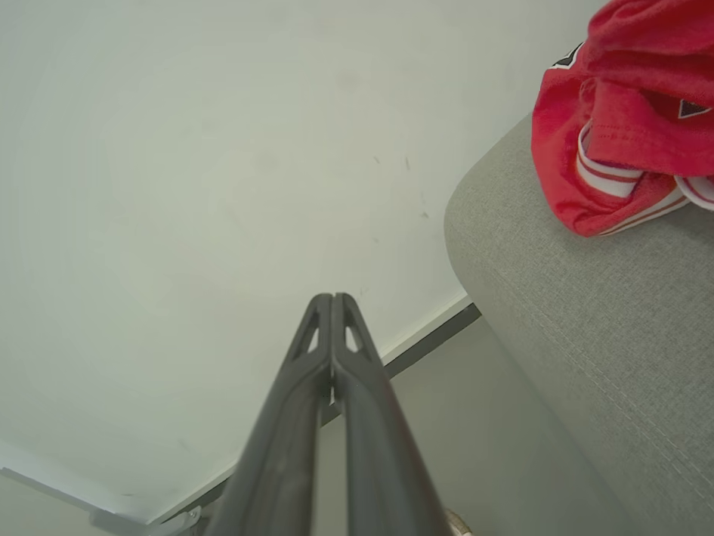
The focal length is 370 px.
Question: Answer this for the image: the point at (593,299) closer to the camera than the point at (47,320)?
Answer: yes

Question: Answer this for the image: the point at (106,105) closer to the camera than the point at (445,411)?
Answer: yes

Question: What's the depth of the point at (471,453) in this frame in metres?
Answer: 0.567 m from the camera.

